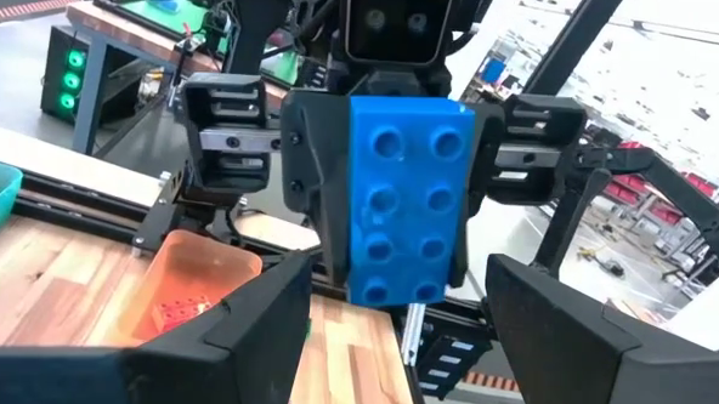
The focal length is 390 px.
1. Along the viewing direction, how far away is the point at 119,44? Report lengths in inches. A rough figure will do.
Approx. 54 inches.
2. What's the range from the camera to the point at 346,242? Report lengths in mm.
Approx. 130 millimeters.
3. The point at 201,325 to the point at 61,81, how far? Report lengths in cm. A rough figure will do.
Approx. 267 centimeters.
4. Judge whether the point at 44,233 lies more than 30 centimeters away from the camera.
Yep.
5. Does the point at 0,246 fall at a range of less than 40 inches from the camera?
Yep.
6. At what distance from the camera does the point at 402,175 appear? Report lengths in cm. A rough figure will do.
Approx. 12 centimeters.
